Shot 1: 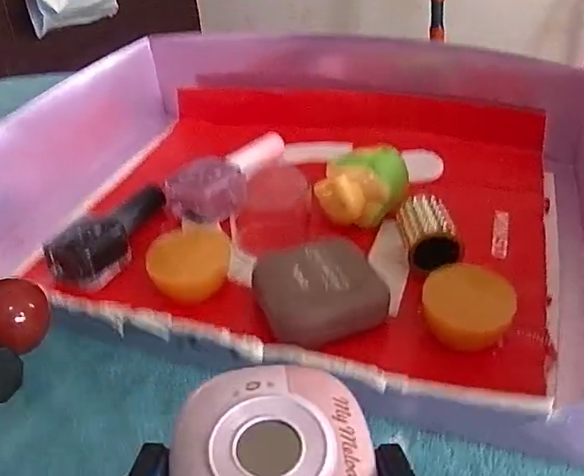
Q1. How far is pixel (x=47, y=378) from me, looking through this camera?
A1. That's 196 mm.

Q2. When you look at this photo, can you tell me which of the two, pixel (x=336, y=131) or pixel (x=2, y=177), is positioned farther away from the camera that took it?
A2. The more distant is pixel (x=336, y=131).

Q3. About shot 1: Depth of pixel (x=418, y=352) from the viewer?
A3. Close to 190 mm.

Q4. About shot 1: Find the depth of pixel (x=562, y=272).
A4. That's 220 mm.

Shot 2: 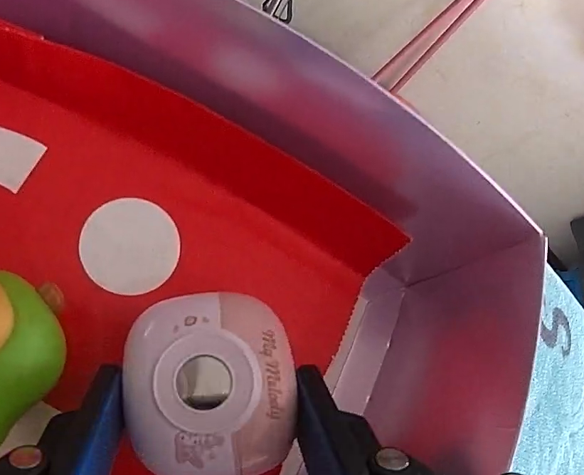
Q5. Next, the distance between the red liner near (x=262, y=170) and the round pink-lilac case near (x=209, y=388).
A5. Around 68 mm.

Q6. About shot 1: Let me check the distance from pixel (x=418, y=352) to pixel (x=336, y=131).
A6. My estimate is 185 mm.

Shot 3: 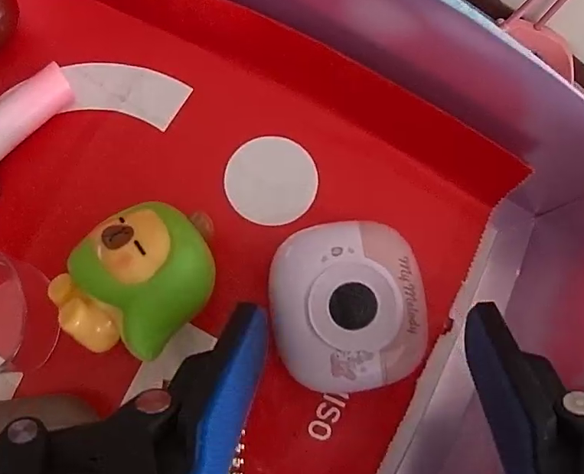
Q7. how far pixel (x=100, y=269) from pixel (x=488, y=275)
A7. My estimate is 130 mm.

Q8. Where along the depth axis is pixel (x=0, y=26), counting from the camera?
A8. That's 143 mm.

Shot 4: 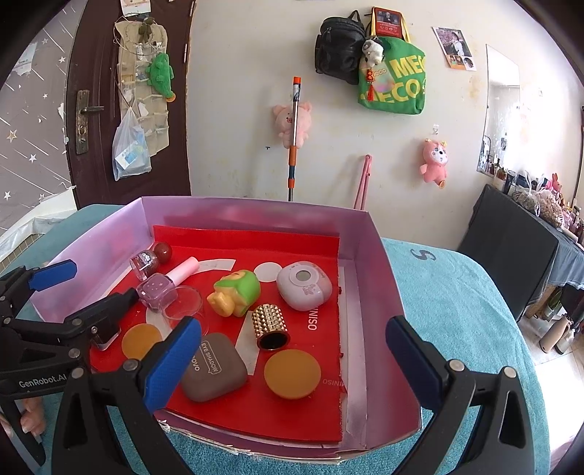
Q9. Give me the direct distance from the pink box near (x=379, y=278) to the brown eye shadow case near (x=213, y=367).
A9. Somewhere around 138 mm.

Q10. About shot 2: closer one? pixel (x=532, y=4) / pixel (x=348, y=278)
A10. Pixel (x=348, y=278) is nearer.

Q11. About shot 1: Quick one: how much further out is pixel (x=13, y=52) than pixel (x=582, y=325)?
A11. 682 mm, approximately.

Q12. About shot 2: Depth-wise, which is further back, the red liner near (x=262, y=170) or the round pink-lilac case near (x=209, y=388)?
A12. The red liner, by depth.

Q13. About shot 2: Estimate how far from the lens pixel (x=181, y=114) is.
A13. Around 125 mm.

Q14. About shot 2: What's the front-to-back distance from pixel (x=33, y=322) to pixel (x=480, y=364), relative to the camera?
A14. Pixel (x=480, y=364) is 27 mm farther back.

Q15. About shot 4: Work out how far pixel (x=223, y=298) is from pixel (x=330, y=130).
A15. Close to 1078 mm.

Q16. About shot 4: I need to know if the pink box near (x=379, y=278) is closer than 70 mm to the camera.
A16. No

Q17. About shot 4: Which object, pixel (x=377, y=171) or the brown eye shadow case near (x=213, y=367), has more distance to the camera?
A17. That's pixel (x=377, y=171).

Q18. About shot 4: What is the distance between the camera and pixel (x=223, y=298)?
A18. It's about 173 mm away.

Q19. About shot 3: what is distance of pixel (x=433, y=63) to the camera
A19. Roughly 129 mm.

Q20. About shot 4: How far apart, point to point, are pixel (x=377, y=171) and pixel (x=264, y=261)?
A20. Straight line: 1028 mm.

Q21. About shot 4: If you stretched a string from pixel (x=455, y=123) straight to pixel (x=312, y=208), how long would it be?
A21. Just about 1197 mm.

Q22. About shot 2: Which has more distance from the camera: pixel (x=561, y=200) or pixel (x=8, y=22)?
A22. I think pixel (x=561, y=200).

